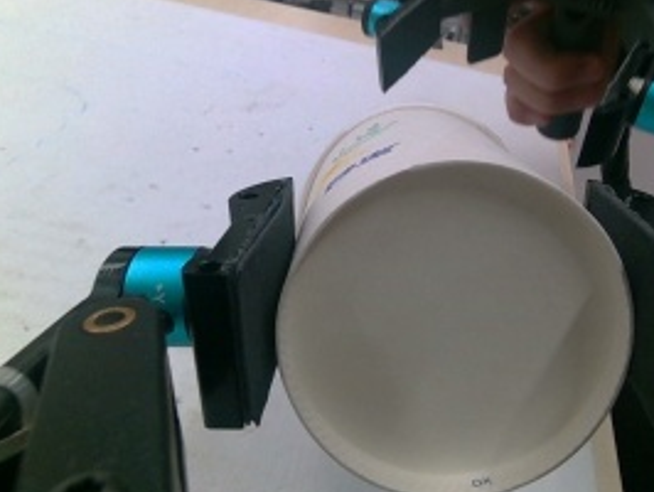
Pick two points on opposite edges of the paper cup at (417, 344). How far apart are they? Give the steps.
Physical span: about 5.2 cm
Edges: (332, 453), (546, 183)
Span in pixels = sqrt((546 - 332)^2 + (453 - 183)^2) = 345 px
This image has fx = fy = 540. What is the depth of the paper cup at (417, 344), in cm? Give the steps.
Depth = focal length * physical span / span in pixels = 540 * 5.2 / 345 = 8.1 cm
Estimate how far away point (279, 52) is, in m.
0.45
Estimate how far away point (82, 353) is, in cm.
6.1
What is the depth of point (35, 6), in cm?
44.6
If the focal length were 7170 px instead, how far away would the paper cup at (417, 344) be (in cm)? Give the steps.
Depth = focal length * physical span / span in pixels = 7170 * 5.2 / 345 = 108.1 cm
